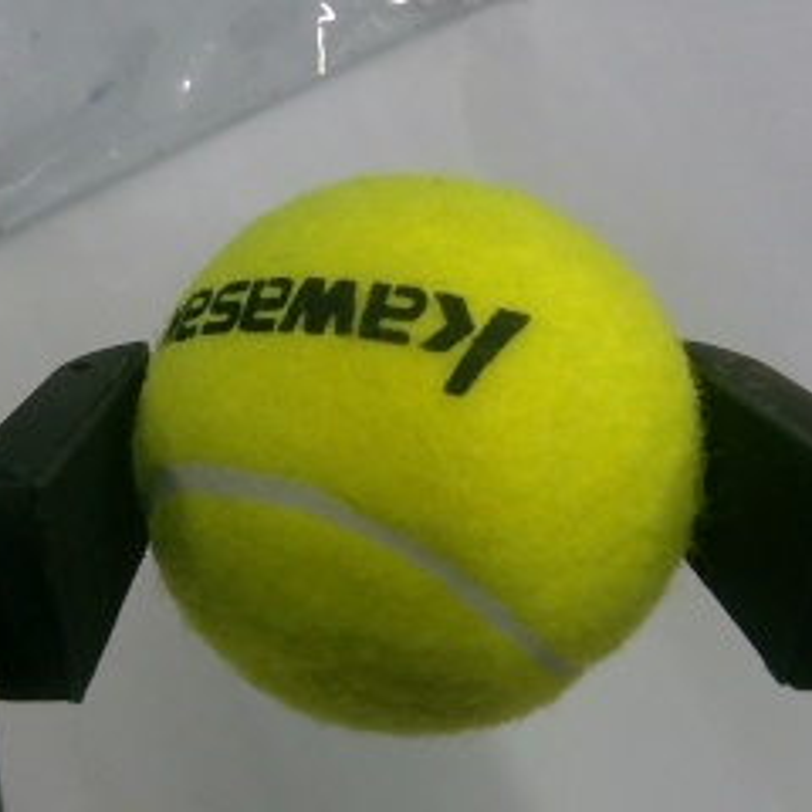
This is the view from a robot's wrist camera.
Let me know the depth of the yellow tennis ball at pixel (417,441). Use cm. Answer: Somewhere near 7 cm.
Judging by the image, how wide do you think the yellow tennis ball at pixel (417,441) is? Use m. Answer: I'd estimate 0.06 m.
